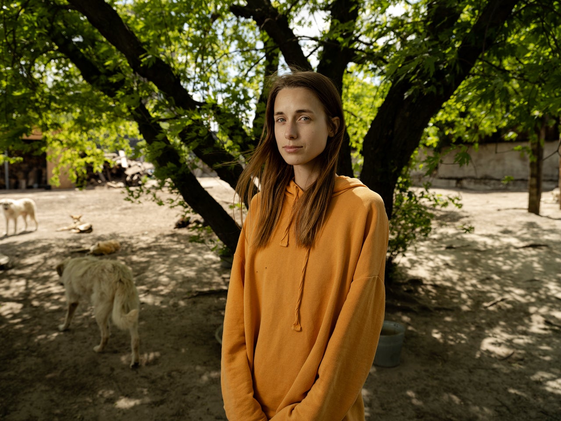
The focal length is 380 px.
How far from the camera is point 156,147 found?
3779 mm

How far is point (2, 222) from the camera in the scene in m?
11.9

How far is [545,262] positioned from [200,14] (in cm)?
762

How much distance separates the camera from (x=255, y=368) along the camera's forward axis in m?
1.48

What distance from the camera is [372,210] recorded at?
134 centimetres

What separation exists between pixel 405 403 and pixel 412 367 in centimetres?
71

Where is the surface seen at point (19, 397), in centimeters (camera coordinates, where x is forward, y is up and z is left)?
(362, -176, 246)

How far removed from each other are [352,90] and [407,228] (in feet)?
9.65

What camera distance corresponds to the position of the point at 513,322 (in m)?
5.35

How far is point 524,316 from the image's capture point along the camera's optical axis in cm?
549

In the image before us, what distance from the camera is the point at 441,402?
360 centimetres

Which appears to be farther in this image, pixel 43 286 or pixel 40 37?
pixel 43 286

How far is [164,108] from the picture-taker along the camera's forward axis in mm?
4004

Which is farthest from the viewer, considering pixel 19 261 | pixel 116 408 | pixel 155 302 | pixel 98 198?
pixel 98 198

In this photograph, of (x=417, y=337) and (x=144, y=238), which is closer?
(x=417, y=337)

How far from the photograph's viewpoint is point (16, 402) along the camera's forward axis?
354 cm

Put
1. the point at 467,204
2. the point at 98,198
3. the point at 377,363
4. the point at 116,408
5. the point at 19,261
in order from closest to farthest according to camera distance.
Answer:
the point at 116,408
the point at 377,363
the point at 19,261
the point at 467,204
the point at 98,198

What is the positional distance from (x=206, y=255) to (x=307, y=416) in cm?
778

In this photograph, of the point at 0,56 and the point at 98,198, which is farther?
the point at 98,198

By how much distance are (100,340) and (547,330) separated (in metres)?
5.80

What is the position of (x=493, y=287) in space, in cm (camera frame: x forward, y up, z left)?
(657, -133, -365)

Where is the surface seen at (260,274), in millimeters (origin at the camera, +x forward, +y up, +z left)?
(1523, -253, 78)

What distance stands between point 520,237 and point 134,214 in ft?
39.0
